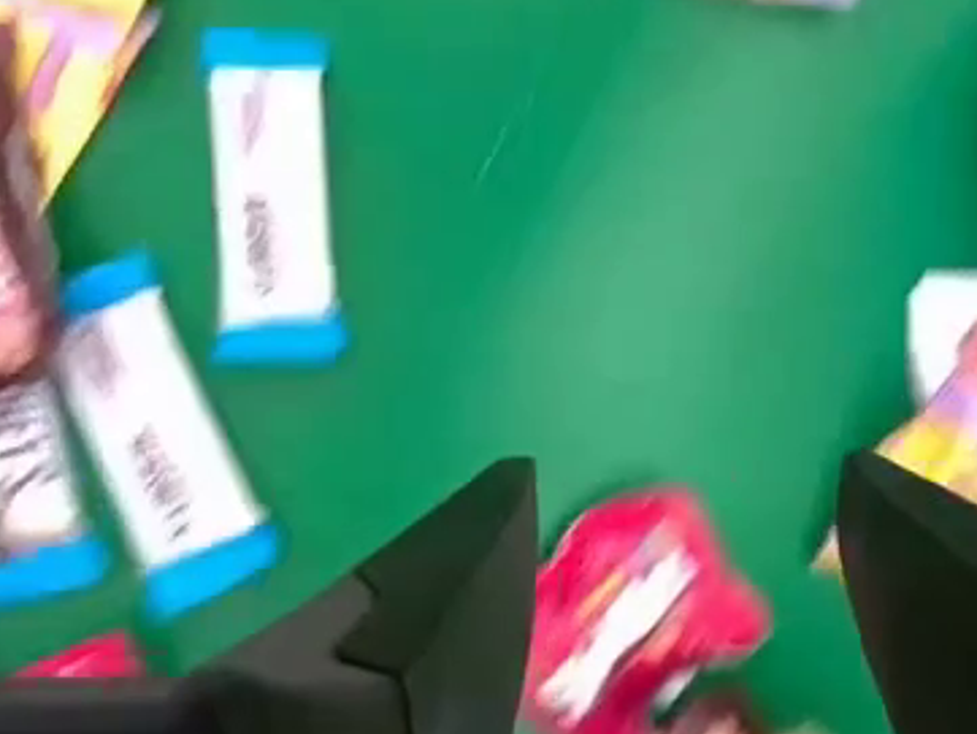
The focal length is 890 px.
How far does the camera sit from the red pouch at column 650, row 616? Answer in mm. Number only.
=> 254
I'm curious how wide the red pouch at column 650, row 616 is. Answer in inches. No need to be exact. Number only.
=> 3
